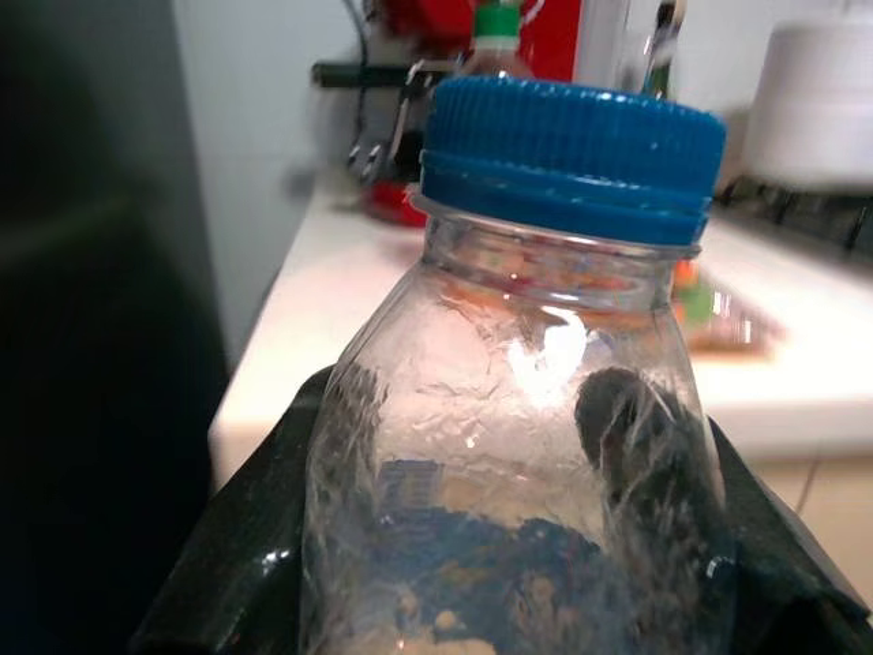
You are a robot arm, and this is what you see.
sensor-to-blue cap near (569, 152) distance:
2 in
